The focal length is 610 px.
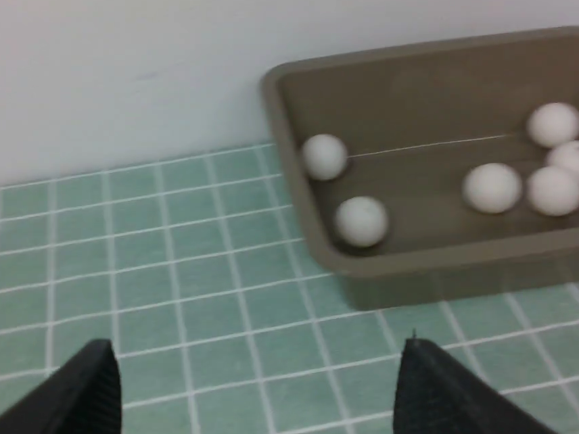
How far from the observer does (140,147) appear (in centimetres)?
55.0

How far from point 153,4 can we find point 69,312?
24.1cm

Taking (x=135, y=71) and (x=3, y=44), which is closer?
(x=3, y=44)

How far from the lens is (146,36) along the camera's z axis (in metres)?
0.472

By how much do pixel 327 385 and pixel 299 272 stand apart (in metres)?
0.098

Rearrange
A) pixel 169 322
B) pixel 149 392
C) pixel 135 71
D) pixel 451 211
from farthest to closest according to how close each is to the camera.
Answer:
1. pixel 451 211
2. pixel 135 71
3. pixel 169 322
4. pixel 149 392

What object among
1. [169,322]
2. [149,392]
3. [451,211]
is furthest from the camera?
[451,211]

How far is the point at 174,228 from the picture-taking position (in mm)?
512

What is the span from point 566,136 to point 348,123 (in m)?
0.184

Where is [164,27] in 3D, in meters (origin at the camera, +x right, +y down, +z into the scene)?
(-0.097, -0.147, 0.470)

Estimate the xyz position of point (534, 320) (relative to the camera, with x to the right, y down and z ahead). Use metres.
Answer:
(0.179, 0.076, 0.461)

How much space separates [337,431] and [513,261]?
155mm

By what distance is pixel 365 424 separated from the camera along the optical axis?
0.402m

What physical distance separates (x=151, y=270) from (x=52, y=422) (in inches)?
16.03

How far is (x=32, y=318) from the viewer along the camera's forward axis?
449 millimetres

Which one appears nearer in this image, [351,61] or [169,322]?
[169,322]

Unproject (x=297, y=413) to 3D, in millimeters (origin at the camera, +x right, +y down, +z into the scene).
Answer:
(6, 131, 406)

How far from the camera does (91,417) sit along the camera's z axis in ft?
0.312

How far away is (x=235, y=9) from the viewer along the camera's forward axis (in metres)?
0.481

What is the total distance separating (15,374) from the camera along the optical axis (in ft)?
1.371

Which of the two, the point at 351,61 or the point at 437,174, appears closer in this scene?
the point at 351,61

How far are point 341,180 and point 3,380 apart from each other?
1.047 ft

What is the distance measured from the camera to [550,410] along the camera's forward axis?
16.34 inches
